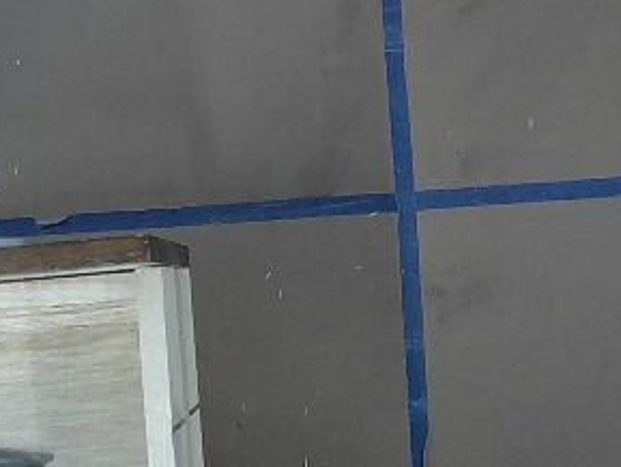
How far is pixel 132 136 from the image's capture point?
511mm

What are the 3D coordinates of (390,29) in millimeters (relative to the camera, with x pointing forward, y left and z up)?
(506, -40, 104)

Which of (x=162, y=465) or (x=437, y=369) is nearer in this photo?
(x=162, y=465)

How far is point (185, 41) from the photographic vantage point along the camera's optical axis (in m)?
0.510

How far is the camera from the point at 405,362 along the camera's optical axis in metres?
0.507

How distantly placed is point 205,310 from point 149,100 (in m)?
0.111

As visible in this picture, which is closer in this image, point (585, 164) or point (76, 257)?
point (76, 257)

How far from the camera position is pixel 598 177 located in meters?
0.504

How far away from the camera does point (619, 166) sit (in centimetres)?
50.3

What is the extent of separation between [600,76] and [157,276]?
268 millimetres

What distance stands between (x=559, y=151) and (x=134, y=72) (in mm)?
220

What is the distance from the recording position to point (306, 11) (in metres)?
0.508

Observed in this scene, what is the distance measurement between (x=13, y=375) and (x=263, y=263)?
0.576 ft

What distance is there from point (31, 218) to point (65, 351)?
17.3 cm

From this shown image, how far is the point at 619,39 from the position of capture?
503mm

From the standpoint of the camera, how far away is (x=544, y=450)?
19.90 inches

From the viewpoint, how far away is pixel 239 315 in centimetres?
51.0

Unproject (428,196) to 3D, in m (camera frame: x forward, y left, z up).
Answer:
(0.506, -0.060, 0.019)

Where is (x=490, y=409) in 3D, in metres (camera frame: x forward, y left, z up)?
(0.506, -0.092, -0.090)

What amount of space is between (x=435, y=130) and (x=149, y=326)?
213 mm
